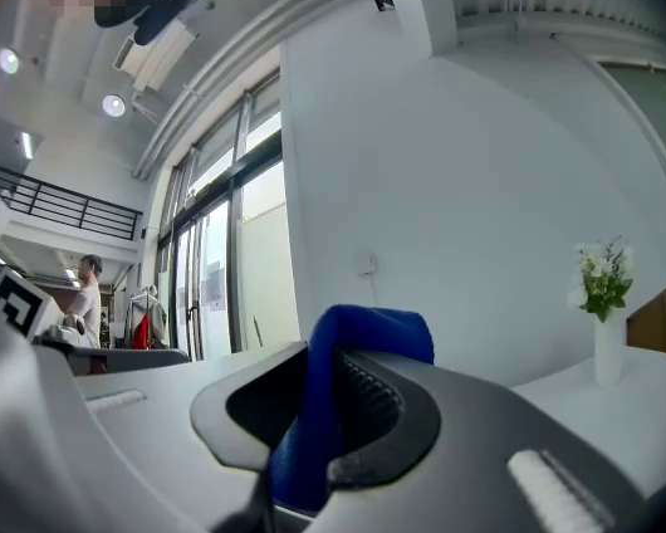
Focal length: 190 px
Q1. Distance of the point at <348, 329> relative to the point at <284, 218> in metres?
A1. 1.48 m

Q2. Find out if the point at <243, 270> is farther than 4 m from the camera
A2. no

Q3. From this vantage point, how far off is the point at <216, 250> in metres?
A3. 1.82 m

